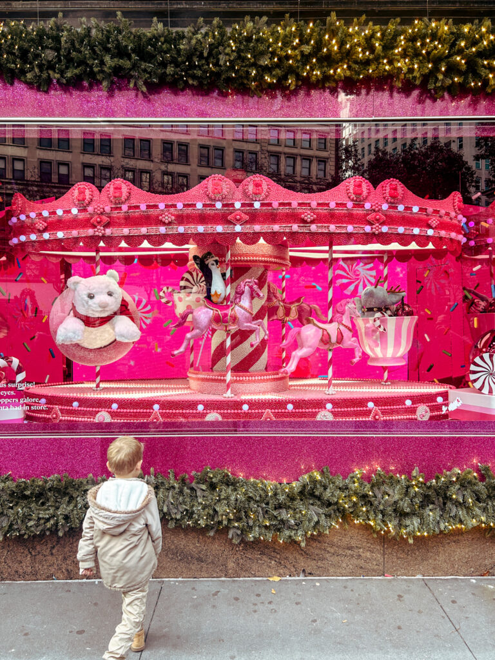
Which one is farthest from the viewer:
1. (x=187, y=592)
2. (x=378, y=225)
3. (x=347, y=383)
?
(x=347, y=383)

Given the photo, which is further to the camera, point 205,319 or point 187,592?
point 205,319

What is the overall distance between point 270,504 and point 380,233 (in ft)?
9.10

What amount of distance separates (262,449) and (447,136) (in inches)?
142

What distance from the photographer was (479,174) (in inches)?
216

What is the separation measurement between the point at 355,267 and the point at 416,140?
1.49m

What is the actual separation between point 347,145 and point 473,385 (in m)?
2.82

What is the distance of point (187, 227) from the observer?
514 centimetres

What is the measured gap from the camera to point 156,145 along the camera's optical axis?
5.23 metres

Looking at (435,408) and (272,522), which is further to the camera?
(435,408)

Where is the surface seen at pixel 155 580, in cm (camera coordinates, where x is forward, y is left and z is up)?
(434, 75, -205)

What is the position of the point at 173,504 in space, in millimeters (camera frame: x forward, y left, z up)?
(4359, 611, -1437)

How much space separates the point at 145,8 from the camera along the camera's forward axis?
6.19 metres

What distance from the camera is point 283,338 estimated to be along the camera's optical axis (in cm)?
609

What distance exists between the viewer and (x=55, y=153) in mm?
5219

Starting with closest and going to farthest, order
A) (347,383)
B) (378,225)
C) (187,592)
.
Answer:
(187,592) < (378,225) < (347,383)

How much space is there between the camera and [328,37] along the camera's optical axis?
211 inches

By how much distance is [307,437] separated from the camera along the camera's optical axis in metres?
4.76

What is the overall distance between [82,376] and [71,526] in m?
2.06

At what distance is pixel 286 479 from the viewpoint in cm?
473

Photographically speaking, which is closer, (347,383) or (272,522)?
(272,522)

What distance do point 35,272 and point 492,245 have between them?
4.87 meters

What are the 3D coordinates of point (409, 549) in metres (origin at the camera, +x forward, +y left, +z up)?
(4.41, -1.35, -1.82)
